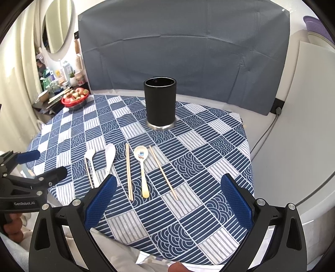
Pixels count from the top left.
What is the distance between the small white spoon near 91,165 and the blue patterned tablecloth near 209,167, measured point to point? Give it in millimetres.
~352 mm

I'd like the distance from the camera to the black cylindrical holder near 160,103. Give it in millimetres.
~392 mm

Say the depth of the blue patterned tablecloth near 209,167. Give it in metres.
~0.347 m

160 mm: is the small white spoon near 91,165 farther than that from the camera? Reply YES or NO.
YES

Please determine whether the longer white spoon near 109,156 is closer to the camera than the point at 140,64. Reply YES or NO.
YES

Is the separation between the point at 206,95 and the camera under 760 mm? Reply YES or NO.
YES

